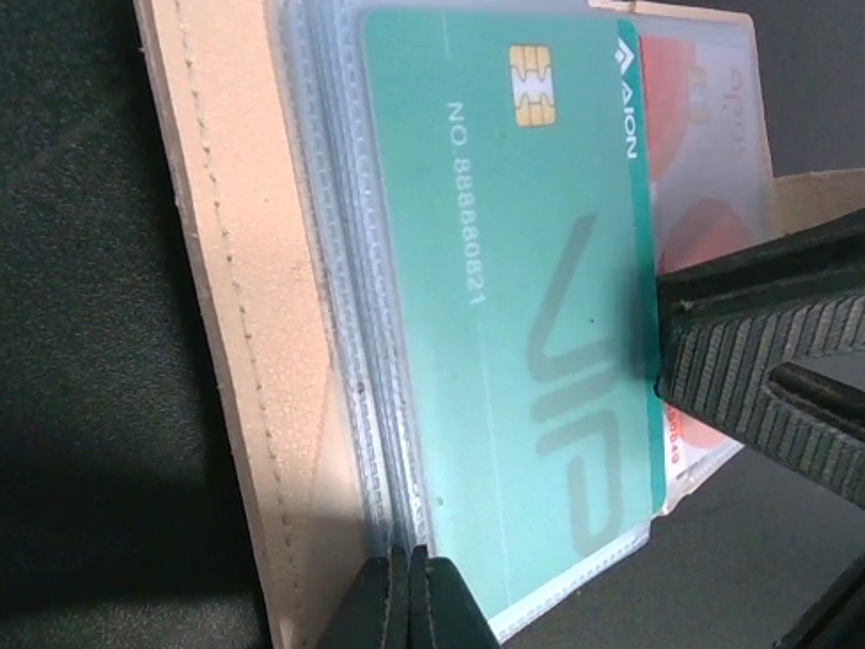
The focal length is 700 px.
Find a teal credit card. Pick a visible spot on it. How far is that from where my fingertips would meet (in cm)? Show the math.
Where the fingertips would meet: pixel (408, 593), depth ≈ 9.6 cm
Teal credit card: pixel (506, 116), depth ≈ 9.6 cm
Ahead = object depth - fingertip depth = 9.6 - 9.6 = 0.0 cm
Right of the fingertips ≈ 1.3 cm
Down from the fingertips ≈ -6.6 cm
Distance = √(ahead² + right² + down²) = √(0.0² + 1.3² + (-6.6)²) = 6.7 cm
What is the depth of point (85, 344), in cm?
7.5
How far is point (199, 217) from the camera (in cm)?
7.6
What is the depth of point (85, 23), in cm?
7.4
